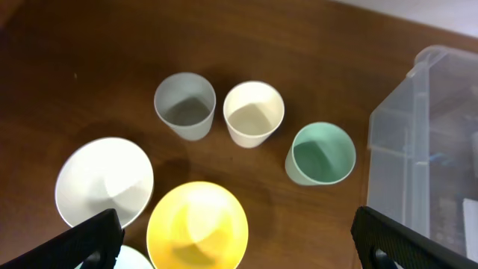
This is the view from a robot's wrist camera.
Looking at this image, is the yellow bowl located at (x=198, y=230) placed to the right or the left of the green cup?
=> left
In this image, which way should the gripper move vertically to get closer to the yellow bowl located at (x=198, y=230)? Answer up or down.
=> down
